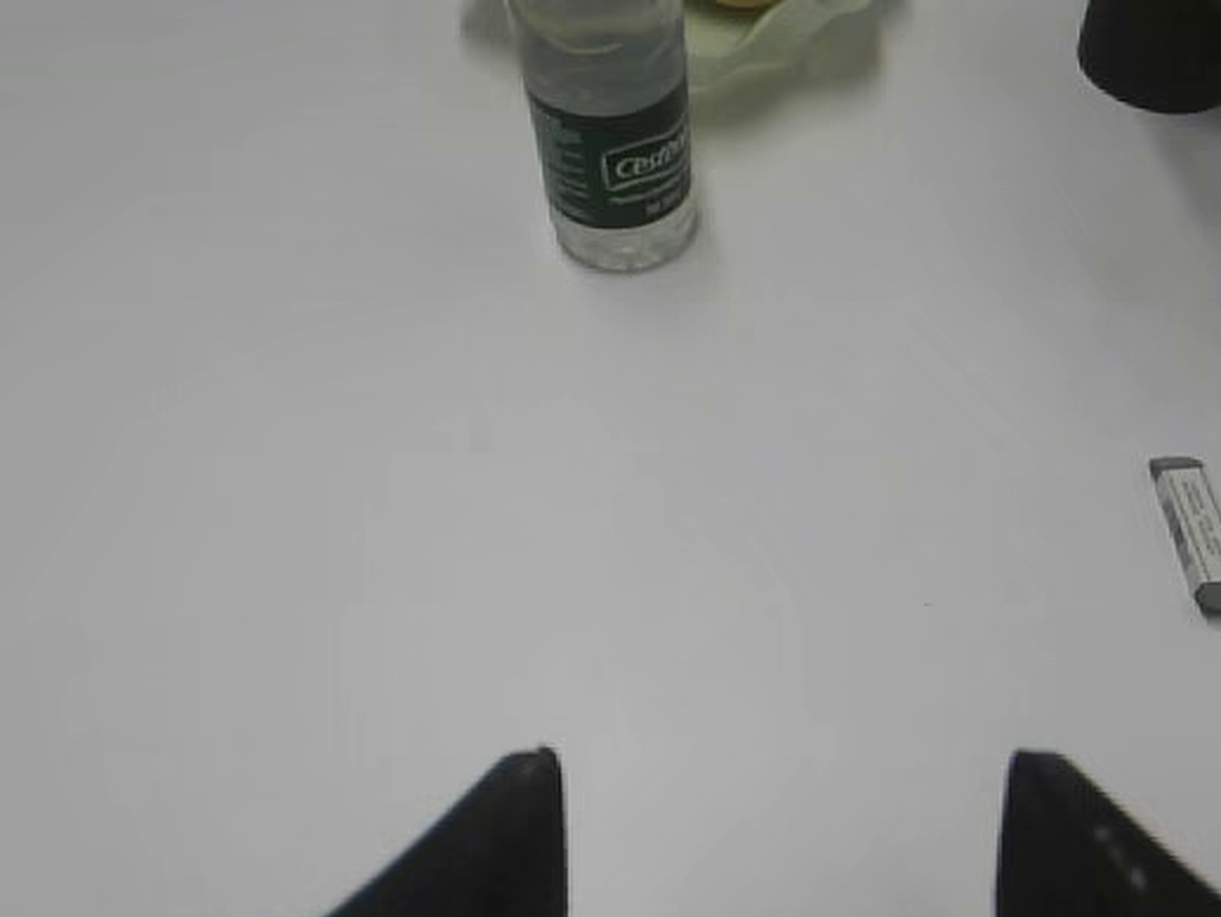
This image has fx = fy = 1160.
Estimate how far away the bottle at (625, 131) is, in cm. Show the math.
Real span ≈ 5.4 cm
Edges: (538, 138), (686, 127)
Apparent span = √((686 − 538)² + (138 − 127)²) = 148 px
Depth = focal length × real span ÷ apparent span = 1160 × 5.4 ÷ 148 = 42.3 cm
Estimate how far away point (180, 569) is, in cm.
38.9
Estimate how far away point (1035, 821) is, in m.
0.104
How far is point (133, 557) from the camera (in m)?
0.391
